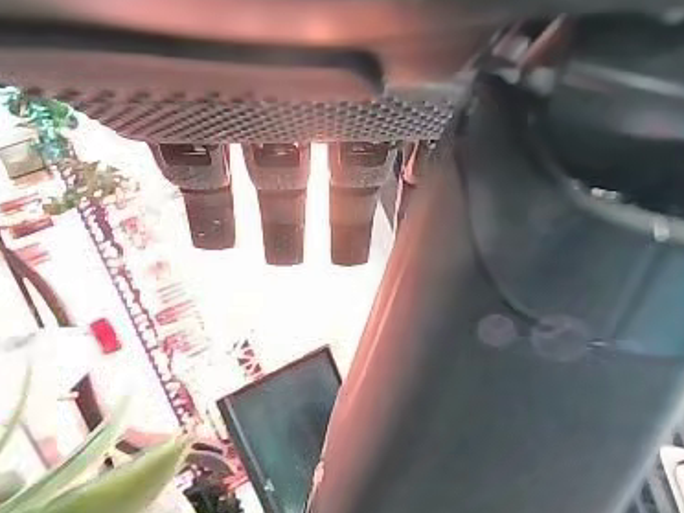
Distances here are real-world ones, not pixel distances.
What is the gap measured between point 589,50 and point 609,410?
37 millimetres

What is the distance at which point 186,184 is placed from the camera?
13.7 cm

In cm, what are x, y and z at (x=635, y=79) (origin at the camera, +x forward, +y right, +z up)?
(5.1, 2.5, 1.5)

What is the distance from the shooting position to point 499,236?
54 millimetres

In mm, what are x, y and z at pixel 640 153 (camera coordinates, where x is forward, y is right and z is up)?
(55, 28, 10)

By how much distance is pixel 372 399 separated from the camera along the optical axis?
0.232ft

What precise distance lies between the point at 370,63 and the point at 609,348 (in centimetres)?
3.7

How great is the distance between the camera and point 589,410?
0.200ft

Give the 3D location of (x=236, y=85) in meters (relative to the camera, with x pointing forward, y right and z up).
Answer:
(0.060, -0.011, 0.018)

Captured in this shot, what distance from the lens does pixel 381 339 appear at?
2.69 inches

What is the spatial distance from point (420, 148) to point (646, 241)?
0.071 meters

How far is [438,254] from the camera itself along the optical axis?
0.058 meters

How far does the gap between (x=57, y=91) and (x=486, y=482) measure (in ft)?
0.226

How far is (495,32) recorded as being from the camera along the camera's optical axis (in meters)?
0.051

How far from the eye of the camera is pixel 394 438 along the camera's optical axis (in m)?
0.069

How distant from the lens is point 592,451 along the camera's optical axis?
0.064 m

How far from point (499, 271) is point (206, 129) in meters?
0.054
